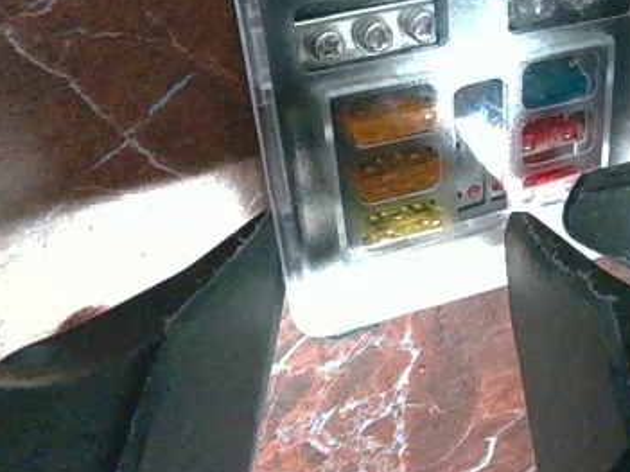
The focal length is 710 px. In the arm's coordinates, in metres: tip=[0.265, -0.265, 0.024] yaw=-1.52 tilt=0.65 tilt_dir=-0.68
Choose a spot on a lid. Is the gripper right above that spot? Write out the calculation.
Lid: pixel (451, 61)
Going straight down, the gripper lands at: (369, 219)
Gap right in the image ≈ 0.016 m
Gap up in the image ≈ 0.034 m
Image right, in the arm's axes = (cos(yaw), sin(yaw)) = (cos(-1.52), sin(-1.52)) = (0.051, -0.999)
Image up, in the arm's axes = (-sin(yaw), cos(yaw)) = (0.999, 0.051)
Move = gap right × image right + gap up × image up = 0.016 × (0.051, -0.999) + 0.034 × (0.999, 0.051) = (0.035, -0.014) m
Goal = tip + move = (0.265, -0.265) + (0.035, -0.014) = (0.300, -0.279) m
Length of the move = √(0.035² + (-0.014)²) = 0.038 m
Lined up (within 0.02 m)? 0.038 ≥ 0.02, so no
